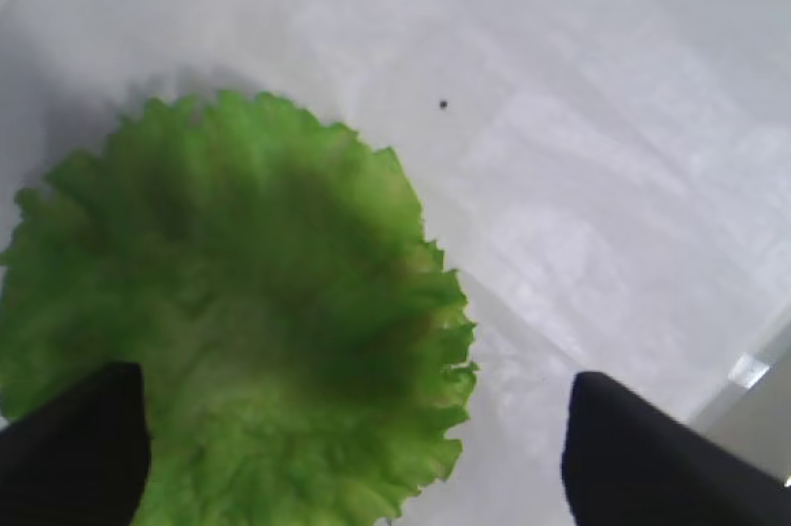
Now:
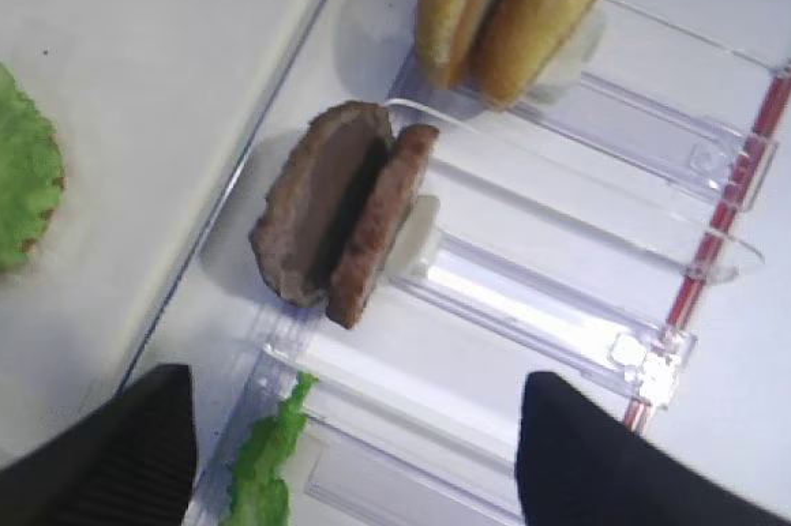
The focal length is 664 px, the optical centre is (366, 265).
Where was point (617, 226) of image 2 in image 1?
out of view
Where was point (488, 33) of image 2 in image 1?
out of view
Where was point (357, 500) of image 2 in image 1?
out of view
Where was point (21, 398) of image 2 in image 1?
out of view
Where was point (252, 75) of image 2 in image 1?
out of view
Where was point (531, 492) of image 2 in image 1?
on the gripper
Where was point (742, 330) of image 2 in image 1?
out of view
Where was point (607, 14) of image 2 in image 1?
out of view
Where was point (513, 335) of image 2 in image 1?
out of view
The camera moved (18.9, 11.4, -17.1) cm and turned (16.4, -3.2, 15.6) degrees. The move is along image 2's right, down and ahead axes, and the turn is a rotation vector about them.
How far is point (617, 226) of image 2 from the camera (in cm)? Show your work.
In image 1: out of view, so can't triangulate
Depth ≈ 32.9 cm
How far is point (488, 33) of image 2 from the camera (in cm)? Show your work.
In image 1: out of view, so can't triangulate
Depth ≈ 28.1 cm
